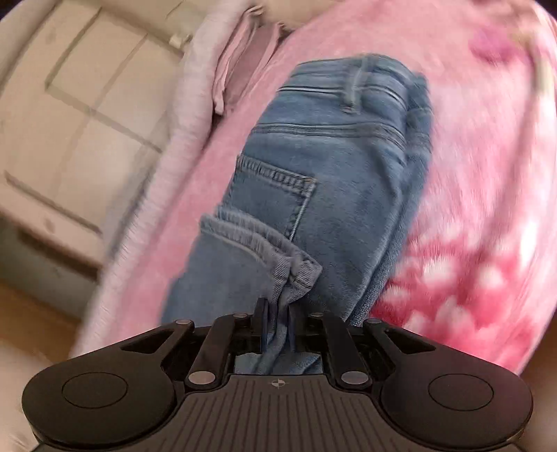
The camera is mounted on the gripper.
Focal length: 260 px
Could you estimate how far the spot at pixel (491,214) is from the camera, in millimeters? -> Close to 101 millimeters.
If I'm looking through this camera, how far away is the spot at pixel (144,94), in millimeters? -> Close to 1703 millimeters.
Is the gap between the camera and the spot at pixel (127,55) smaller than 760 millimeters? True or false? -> false
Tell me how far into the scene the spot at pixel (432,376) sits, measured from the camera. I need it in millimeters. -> Around 50 millimeters.
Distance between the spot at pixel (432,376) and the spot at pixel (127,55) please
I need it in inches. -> They're about 98 inches apart.
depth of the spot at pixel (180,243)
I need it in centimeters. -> It's roughly 56 centimeters from the lens.
